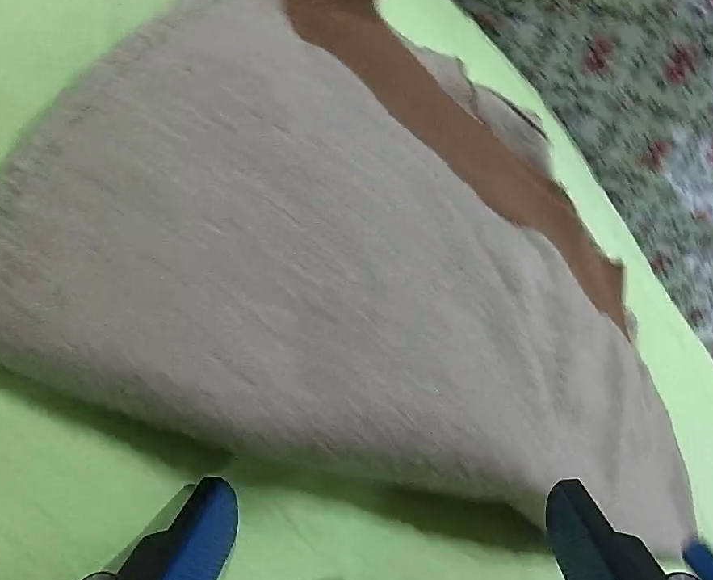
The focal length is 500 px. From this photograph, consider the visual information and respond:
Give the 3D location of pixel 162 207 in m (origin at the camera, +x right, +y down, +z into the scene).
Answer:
(-0.046, -0.020, 0.112)

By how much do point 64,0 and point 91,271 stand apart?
123 millimetres

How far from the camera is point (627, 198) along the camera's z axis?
574 millimetres

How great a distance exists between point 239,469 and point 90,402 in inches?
1.51

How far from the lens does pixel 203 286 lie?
0.360ft

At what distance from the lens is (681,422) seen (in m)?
0.459

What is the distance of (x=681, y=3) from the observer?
0.392 meters

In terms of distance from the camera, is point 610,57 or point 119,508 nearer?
point 119,508

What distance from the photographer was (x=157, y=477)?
9.5 cm

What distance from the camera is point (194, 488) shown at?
0.099 metres

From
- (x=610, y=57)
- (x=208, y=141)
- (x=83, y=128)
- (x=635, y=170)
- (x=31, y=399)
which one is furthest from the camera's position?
(x=635, y=170)

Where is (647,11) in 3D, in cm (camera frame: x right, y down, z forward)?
(29.8, -31.0, 41.1)

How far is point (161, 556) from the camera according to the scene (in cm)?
7.2

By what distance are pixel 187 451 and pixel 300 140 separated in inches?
3.70

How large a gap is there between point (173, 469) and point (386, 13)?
0.330 m

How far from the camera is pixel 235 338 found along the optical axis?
108 millimetres

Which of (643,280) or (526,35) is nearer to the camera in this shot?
(526,35)
